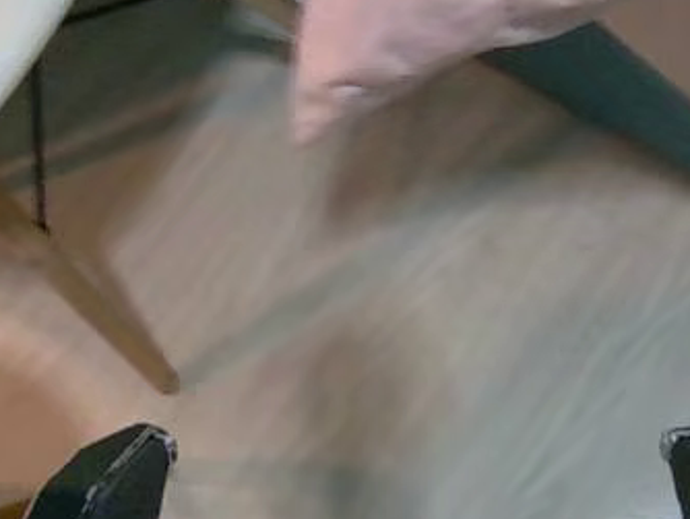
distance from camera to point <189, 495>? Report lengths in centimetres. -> About 74 cm
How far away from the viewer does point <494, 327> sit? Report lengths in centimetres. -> About 72 cm
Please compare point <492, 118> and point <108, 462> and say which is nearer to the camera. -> Point <108, 462>
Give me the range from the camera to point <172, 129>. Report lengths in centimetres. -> About 90 cm
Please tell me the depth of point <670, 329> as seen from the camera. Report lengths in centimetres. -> About 67 cm
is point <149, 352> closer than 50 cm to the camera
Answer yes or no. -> No
